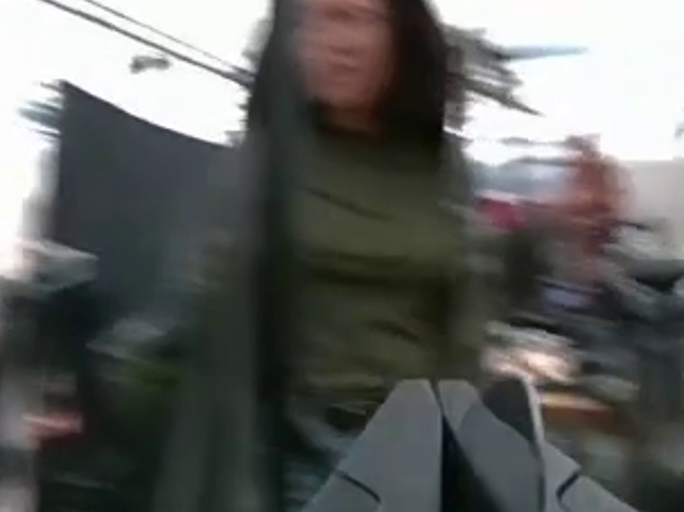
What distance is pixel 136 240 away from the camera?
232.2cm

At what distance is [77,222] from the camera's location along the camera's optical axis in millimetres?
2115

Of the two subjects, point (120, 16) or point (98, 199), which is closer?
point (98, 199)

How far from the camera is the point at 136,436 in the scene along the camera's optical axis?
85.4cm

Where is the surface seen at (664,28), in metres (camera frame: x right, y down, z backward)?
(1.990, -1.400, -4.520)

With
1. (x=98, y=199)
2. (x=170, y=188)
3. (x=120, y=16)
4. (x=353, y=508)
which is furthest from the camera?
(x=120, y=16)

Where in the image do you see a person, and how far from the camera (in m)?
(371, 235), 1.114 m

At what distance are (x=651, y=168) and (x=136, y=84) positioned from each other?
304.4 cm

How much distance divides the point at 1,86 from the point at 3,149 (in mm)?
349

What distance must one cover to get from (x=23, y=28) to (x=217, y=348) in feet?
13.19

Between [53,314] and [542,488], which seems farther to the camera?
[53,314]

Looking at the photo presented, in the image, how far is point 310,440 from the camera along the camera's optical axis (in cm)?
76.9

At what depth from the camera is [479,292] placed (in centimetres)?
111.9

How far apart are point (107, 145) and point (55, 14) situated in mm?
2432

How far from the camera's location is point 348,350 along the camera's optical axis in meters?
1.13

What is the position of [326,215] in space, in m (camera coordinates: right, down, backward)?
(-0.023, -0.061, -1.126)

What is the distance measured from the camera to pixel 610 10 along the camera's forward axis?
14.604 ft

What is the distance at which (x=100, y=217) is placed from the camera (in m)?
2.19
